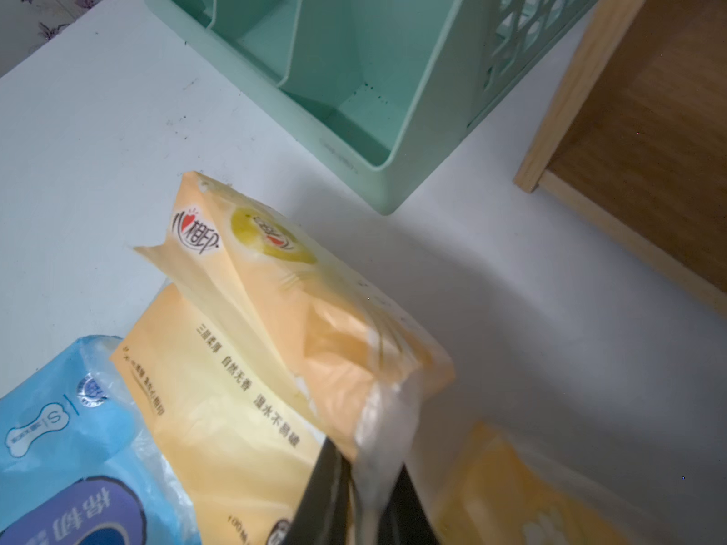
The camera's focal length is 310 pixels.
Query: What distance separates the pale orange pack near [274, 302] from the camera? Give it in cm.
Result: 8.7 centimetres
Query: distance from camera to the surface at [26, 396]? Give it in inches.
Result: 5.0 inches
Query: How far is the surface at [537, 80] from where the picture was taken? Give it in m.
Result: 0.191 metres
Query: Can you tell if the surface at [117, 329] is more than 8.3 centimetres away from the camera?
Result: Yes
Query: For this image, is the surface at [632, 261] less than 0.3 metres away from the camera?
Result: Yes
